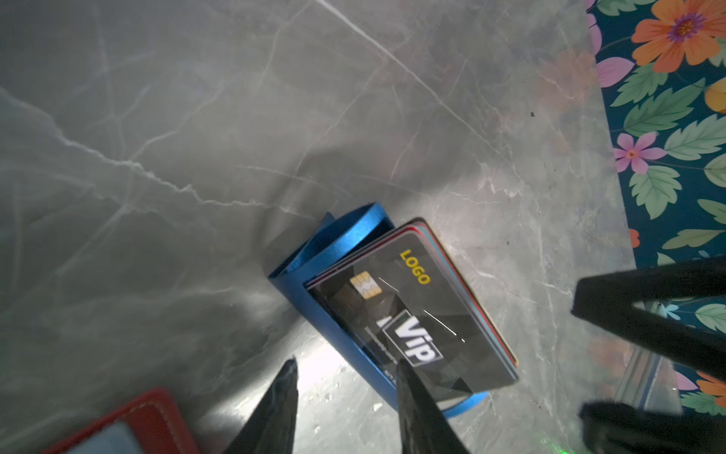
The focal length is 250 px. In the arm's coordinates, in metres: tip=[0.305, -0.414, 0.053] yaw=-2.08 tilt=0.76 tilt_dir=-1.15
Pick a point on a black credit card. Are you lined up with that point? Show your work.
Black credit card: at (389, 295)
Going straight down, the gripper lands at: (319, 343)
Gap right in the picture ≈ 0.012 m
Gap up in the picture ≈ 0.026 m
Picture right, in the arm's axes = (cos(yaw), sin(yaw)) = (cos(-2.08), sin(-2.08)) = (-0.487, -0.873)
Picture up, in the arm's axes = (-sin(yaw), cos(yaw)) = (0.873, -0.487)
Move = gap right · picture right + gap up · picture up = 0.012 · (-0.487, -0.873) + 0.026 · (0.873, -0.487) = (0.017, -0.023) m
Goal = tip + move = (0.305, -0.414) + (0.017, -0.023) = (0.322, -0.437) m
Length of the move = √(0.017² + (-0.023)²) = 0.029 m
Lined up (within 0.02 m)? 0.029 ≥ 0.02, so no
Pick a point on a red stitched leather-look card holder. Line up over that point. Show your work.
Red stitched leather-look card holder: at (152, 417)
Going straight down, the gripper lands at: (319, 343)
Gap right in the picture ≈ -0.064 m
Gap up in the picture ≈ -0.014 m
Picture right, in the arm's axes = (cos(yaw), sin(yaw)) = (cos(-2.08), sin(-2.08)) = (-0.487, -0.873)
Picture up, in the arm's axes = (-sin(yaw), cos(yaw)) = (0.873, -0.487)
Move = gap right · picture right + gap up · picture up = -0.064 · (-0.487, -0.873) + (-0.014) · (0.873, -0.487) = (0.019, 0.063) m
Goal = tip + move = (0.305, -0.414) + (0.019, 0.063) = (0.324, -0.351) m
Length of the move = √(0.019² + 0.063²) = 0.066 m
Lined up before moving (within 0.02 m)? 0.066 ≥ 0.02, so no
